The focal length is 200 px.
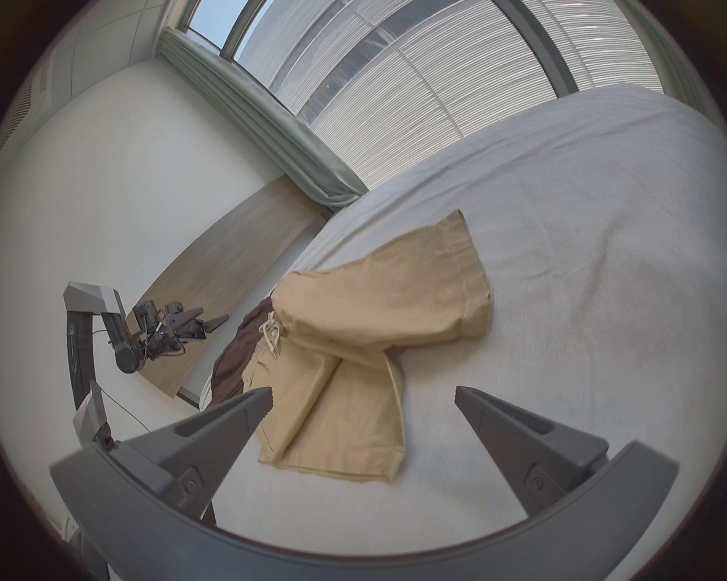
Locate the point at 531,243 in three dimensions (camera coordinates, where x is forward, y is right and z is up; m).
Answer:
(0.158, 0.170, 0.047)

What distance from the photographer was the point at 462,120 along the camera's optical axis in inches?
29.82

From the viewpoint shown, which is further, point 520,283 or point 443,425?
point 520,283

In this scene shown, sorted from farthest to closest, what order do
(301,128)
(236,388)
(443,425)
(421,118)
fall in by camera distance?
(301,128)
(421,118)
(236,388)
(443,425)

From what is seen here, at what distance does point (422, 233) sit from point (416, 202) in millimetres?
186

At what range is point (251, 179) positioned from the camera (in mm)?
1067

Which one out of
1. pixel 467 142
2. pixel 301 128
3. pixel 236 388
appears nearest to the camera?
pixel 236 388

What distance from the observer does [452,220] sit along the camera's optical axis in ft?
0.89

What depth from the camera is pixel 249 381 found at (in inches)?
14.01

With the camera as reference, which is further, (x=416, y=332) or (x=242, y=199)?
(x=242, y=199)

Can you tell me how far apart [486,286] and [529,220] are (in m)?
0.11

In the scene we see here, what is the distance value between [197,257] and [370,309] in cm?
101.1

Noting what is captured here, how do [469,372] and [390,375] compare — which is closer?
[469,372]

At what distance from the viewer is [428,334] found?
0.487 ft

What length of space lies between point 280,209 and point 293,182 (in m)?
0.26

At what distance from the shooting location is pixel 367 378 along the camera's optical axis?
19.0 cm

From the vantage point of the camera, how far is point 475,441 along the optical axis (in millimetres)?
96

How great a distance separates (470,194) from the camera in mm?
306

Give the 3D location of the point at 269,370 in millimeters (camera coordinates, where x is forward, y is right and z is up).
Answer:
(343, -183, -155)

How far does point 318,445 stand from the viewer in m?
0.17

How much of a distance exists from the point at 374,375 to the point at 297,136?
1.37 m

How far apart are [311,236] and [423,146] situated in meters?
0.91

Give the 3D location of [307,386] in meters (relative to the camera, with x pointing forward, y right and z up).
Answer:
(0.225, -0.070, -0.120)
